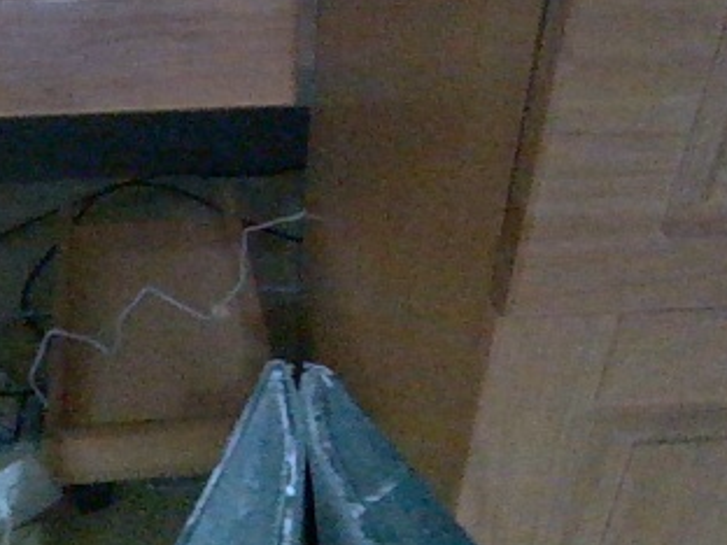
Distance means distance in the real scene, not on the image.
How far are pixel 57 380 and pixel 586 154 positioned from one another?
0.683m

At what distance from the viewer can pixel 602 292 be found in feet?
1.457

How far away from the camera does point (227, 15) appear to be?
317 millimetres

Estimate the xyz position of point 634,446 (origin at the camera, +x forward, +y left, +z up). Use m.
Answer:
(0.518, -0.138, -0.088)

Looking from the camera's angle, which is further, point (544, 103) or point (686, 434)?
point (686, 434)

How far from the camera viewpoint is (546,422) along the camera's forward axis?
1.622ft

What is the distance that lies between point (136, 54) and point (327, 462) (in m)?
0.259

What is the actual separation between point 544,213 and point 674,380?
0.135 m

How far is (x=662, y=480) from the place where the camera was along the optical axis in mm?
541

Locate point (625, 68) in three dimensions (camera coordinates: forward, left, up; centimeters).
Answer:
(37.4, -10.0, 8.0)

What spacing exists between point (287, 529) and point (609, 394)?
0.434 m

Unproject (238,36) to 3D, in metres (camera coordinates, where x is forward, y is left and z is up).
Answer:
(0.323, 0.044, 0.084)

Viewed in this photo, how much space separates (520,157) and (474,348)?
0.113 m

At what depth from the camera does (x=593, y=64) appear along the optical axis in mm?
370

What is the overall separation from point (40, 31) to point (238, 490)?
0.860 ft

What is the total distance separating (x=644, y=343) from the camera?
0.471m

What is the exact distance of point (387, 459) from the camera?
0.086 metres

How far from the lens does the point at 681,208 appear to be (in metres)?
0.422

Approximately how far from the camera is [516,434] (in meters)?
0.497
